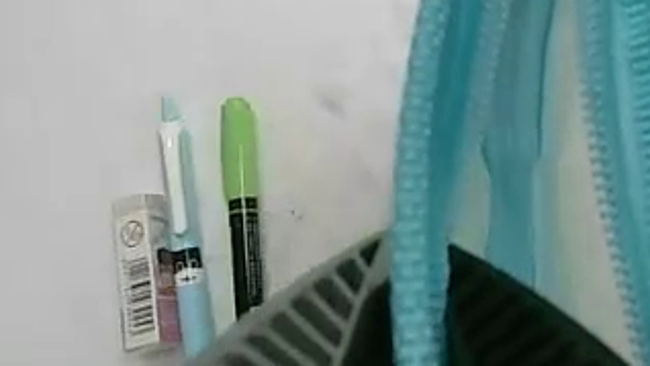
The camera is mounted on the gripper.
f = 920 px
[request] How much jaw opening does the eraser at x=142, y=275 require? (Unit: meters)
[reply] 0.021 meters
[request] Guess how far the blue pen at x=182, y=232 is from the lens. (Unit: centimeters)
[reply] 35.6 centimeters
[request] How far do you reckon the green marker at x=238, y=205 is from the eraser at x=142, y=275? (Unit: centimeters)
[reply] 4.6 centimeters
